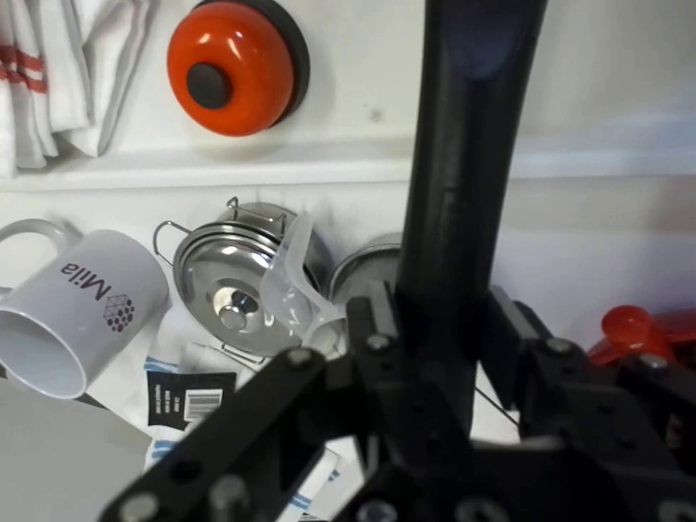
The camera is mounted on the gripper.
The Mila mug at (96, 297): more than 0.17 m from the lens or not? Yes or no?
yes
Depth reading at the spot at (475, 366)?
0.164 m
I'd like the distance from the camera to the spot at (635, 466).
0.085 m
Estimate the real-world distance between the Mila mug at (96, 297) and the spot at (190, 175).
0.104 m
